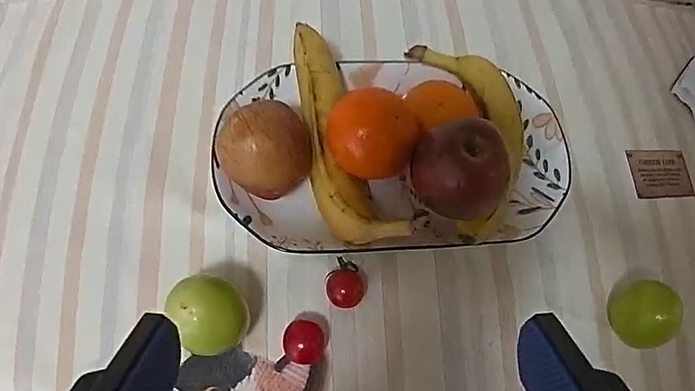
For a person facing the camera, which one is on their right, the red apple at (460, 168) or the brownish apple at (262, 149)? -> the brownish apple
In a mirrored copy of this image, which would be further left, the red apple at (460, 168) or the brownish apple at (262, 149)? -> the red apple
